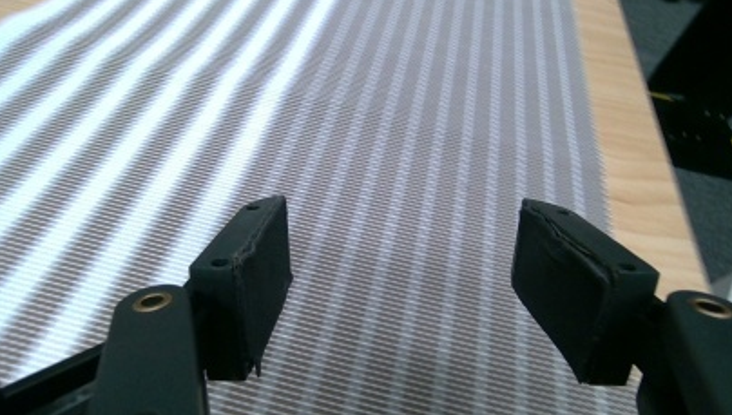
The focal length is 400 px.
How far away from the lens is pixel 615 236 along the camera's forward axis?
16.1cm

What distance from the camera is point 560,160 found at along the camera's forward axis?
0.183 metres

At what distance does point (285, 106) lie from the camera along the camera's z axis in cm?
18.8

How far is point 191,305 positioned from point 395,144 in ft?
0.425

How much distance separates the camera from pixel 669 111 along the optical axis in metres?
1.178

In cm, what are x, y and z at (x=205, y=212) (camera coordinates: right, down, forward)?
(-6.1, 0.2, 15.1)

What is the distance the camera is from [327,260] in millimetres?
144

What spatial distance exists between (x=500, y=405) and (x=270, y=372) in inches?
2.82

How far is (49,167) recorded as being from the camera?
157 mm

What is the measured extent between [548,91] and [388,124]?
9.4cm

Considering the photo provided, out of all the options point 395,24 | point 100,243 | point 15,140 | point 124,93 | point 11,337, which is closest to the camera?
point 11,337

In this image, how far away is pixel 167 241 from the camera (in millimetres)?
143

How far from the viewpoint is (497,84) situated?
212 millimetres

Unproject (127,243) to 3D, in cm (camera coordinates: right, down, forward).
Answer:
(-8.5, 1.3, 14.1)

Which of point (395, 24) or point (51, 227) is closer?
point (51, 227)

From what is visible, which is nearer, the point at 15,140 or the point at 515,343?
the point at 515,343

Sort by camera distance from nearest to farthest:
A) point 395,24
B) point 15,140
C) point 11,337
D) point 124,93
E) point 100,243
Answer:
point 11,337 < point 100,243 < point 15,140 < point 124,93 < point 395,24

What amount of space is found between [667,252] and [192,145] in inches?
7.99

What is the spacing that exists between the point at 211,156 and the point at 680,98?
1447mm

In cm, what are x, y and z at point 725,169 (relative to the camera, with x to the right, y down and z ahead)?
(103.4, -10.9, 111.8)

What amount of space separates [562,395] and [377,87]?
155 millimetres

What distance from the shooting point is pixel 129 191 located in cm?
15.4

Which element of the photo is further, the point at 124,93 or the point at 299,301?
the point at 124,93
